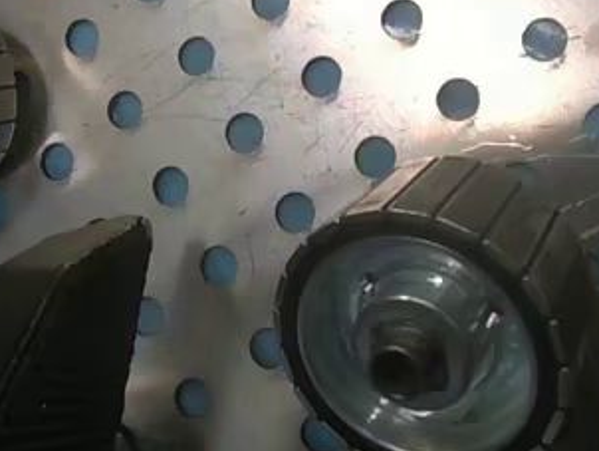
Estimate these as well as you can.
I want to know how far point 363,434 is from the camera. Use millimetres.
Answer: 97 mm
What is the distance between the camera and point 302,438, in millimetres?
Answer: 120 mm
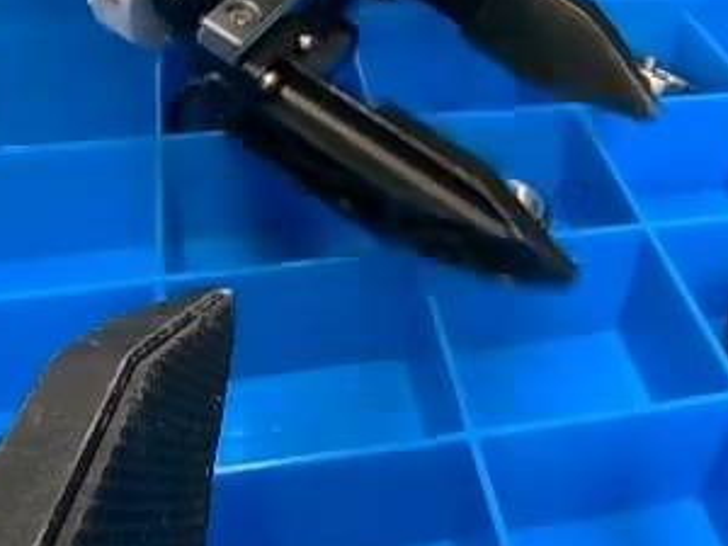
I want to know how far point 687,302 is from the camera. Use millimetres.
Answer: 203 mm
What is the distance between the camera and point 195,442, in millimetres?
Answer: 90 mm
